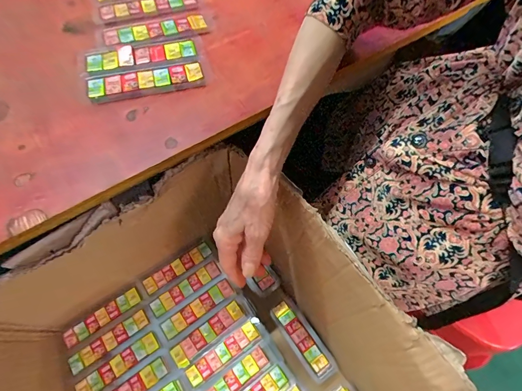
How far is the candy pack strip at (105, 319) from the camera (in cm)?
47.9
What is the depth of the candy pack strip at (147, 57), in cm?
34.2
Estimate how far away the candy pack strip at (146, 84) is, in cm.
32.9
